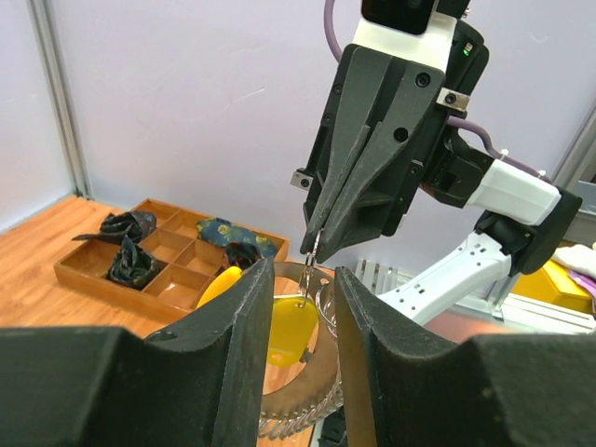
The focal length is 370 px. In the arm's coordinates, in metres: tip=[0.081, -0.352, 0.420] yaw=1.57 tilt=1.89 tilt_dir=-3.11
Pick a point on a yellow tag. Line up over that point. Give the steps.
Yellow tag: at (294, 317)
Going straight down, the gripper lands at: (296, 305)
Error right in the picture ~ 0.000 m
Error up in the picture ~ -0.002 m
Picture right, in the arm's axes = (cos(yaw), sin(yaw)) = (cos(1.57), sin(1.57)) = (0.001, 1.000)
Picture up, in the arm's axes = (-sin(yaw), cos(yaw)) = (-1.000, 0.001)
Move = error right * picture right + error up * picture up = 0.000 * (0.001, 1.000) + (-0.002) * (-1.000, 0.001) = (0.002, 0.000) m
New position = tip + move = (0.081, -0.352) + (0.002, 0.000) = (0.083, -0.352) m
Distance to move = sqrt(0.002**2 + 0.000**2) = 0.002 m
Lined up already (within 0.02 m)? 0.002 < 0.02, so yes
